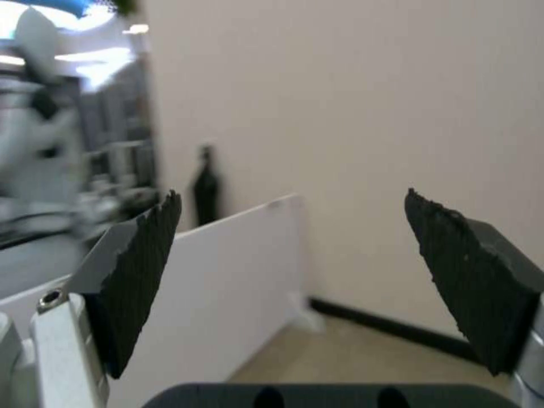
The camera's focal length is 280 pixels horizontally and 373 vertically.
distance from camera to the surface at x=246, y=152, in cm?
138.1 cm
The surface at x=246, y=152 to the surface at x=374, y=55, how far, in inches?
27.0 in
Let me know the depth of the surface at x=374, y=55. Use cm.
91.7 cm
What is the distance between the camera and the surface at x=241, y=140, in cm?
139.1 cm
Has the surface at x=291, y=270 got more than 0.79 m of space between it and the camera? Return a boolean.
true
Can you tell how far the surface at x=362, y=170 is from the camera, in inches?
39.7 in
